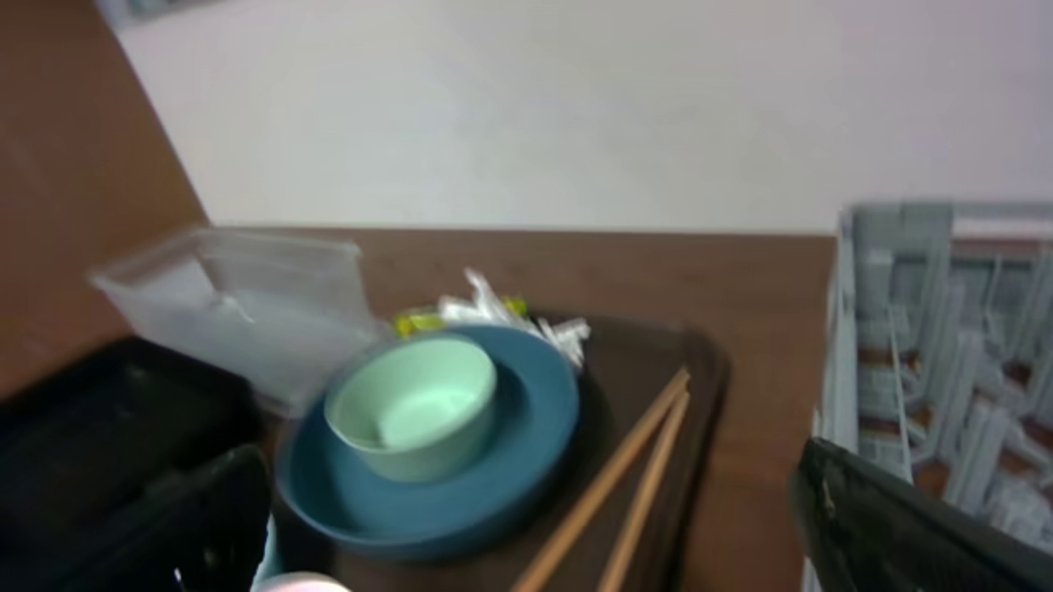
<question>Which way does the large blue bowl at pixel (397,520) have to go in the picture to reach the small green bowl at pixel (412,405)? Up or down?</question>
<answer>up</answer>
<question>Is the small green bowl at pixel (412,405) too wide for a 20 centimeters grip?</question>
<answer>no</answer>
